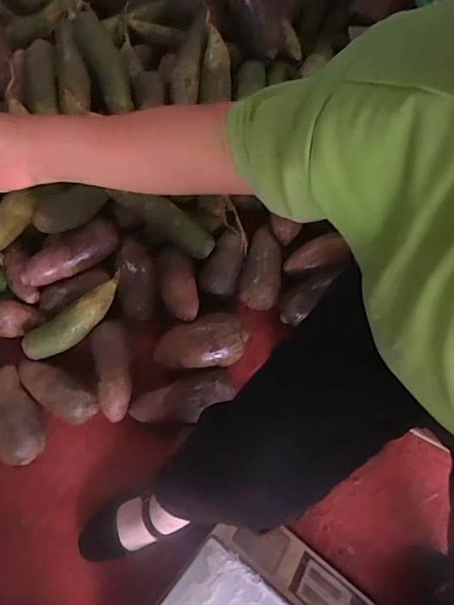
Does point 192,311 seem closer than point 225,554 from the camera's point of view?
No

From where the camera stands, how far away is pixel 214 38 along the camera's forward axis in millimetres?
801

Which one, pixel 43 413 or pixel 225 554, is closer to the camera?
pixel 225 554

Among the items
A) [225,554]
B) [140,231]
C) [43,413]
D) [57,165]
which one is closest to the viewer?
[57,165]

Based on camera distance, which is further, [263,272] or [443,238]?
[263,272]

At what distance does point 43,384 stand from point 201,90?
0.568 m

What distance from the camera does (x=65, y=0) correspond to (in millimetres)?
889

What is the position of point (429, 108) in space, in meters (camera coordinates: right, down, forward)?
(0.100, -0.096, 0.233)

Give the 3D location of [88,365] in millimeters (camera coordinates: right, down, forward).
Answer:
(-240, 109, 817)

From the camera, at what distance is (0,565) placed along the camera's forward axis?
755mm

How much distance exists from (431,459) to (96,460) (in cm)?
57.7

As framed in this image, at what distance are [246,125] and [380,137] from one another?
146mm

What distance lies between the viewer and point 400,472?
2.654 feet

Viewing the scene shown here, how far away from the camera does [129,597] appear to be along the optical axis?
77.6 cm

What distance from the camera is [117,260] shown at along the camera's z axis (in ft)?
2.983

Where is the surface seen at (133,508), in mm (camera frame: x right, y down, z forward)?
(-143, 314, 720)

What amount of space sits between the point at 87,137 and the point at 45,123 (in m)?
0.034

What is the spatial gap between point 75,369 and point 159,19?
0.687m

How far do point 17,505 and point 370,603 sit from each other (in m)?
0.585

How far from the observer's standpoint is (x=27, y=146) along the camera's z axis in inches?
15.11

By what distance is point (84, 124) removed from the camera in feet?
1.302

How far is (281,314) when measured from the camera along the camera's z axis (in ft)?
2.806

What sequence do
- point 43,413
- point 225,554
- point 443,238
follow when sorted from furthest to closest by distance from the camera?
point 43,413, point 225,554, point 443,238
